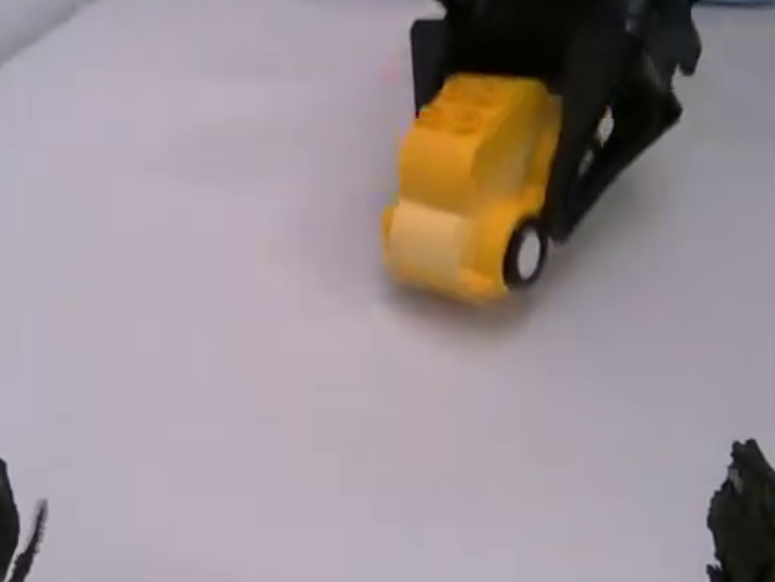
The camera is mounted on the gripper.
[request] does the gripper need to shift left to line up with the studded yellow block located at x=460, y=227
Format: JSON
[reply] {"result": false}
